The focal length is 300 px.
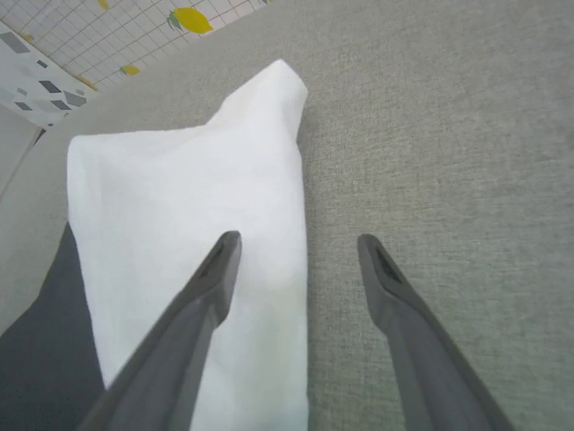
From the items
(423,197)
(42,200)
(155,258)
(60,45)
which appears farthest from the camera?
(60,45)

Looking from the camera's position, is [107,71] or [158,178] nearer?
[158,178]

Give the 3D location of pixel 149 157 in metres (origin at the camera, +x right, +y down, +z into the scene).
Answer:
(-0.070, -0.029, 0.150)

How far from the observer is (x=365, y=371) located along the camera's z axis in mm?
105

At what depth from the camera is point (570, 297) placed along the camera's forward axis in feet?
0.28

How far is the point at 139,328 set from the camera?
0.14m

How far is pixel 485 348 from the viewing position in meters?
0.09

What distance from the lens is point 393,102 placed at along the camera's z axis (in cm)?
14.5

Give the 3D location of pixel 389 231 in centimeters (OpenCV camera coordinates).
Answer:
(4.2, 0.7, 11.9)

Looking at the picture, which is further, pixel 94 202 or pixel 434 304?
pixel 94 202

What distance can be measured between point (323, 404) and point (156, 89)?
30.7 centimetres

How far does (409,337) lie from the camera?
0.07 metres

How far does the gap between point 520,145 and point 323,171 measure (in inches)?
3.14

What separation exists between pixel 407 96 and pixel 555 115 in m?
0.06

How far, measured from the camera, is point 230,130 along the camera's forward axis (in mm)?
137

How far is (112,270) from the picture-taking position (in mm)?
150

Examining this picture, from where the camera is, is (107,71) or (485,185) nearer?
(485,185)

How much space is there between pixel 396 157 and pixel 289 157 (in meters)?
0.05

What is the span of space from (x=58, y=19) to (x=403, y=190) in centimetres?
120.4

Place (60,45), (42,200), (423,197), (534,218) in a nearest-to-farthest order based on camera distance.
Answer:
(534,218) → (423,197) → (42,200) → (60,45)

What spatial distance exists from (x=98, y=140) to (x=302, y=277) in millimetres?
143

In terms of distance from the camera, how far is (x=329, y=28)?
19.9cm

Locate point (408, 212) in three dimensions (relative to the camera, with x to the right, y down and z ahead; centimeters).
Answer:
(4.9, -0.1, 11.9)
